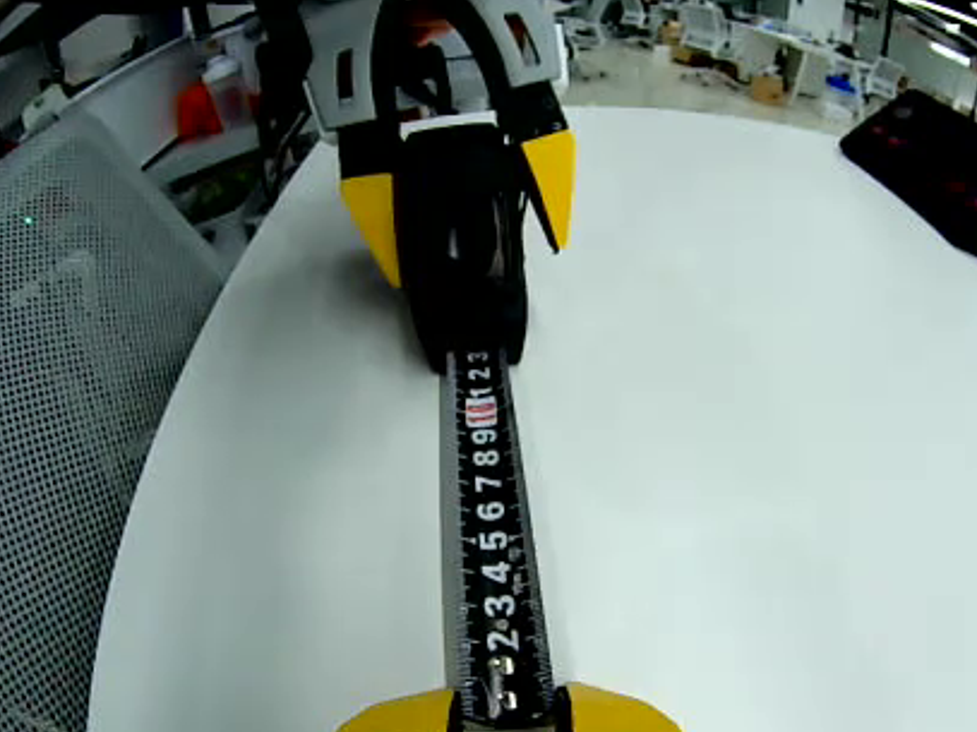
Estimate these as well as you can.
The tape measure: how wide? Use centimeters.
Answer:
2.5 centimeters
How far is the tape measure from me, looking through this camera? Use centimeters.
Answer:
12.0 centimeters
